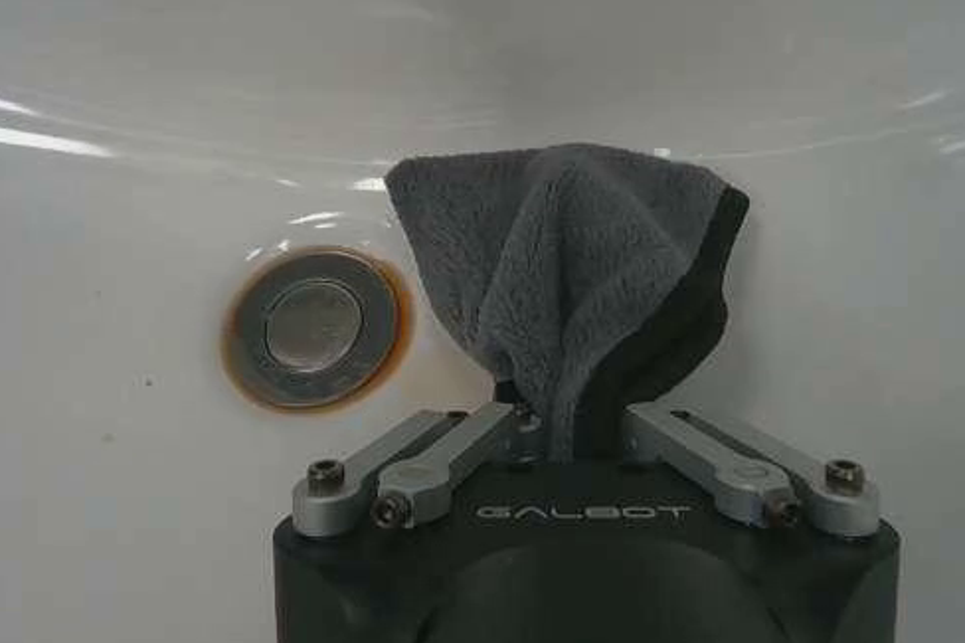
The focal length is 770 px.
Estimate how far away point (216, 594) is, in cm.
21.8
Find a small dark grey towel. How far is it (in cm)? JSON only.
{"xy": [574, 260], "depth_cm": 18.4}
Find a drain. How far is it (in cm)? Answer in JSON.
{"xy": [311, 331], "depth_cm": 25.9}
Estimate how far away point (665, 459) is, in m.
0.145
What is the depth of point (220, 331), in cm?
26.3
